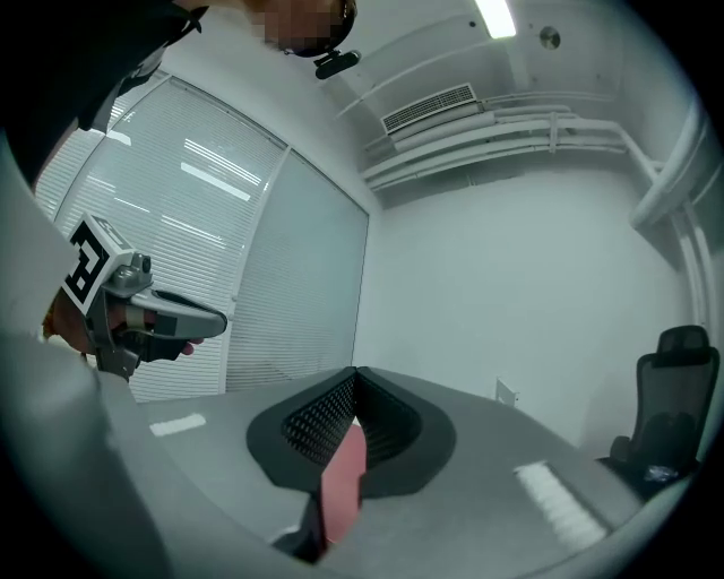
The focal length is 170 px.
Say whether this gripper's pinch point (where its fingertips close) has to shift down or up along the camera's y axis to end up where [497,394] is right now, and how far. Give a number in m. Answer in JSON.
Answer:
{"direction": "down", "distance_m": 0.625}

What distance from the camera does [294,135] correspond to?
41.34 inches

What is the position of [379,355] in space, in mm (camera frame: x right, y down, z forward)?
(163, 671, 1547)

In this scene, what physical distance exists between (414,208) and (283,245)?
1458 mm

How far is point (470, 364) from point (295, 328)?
51.22 inches

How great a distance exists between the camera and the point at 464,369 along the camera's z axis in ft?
3.663

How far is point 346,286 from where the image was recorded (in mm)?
1481

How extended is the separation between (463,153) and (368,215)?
3.688 ft

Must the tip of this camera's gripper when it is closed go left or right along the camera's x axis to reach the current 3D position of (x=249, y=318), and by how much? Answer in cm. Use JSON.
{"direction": "left", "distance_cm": 62.3}

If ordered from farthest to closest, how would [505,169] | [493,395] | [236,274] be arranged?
[505,169]
[493,395]
[236,274]

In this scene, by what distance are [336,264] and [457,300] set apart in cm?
104.2

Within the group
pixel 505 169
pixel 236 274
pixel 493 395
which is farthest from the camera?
pixel 505 169

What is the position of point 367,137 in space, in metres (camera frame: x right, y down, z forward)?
(0.058, -1.831, 1.717)

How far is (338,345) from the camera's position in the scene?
1.371m

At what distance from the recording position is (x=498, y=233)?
1.186 meters

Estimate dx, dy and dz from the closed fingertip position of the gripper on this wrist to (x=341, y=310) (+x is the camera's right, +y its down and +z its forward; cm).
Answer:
(-17.2, 15.9, 130.7)

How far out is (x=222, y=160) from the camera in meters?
0.689

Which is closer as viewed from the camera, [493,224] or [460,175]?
[493,224]

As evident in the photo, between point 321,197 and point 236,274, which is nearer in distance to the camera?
point 236,274

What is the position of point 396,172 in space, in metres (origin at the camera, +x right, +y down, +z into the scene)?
(0.357, -1.182, 1.577)

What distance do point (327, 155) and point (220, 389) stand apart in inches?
75.37

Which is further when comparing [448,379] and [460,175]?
[460,175]

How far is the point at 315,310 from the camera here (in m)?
1.203

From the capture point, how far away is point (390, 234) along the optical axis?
187.0cm

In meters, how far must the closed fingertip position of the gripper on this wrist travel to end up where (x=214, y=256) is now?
0.986

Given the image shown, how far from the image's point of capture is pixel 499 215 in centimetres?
119.9

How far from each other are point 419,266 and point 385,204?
1018 mm
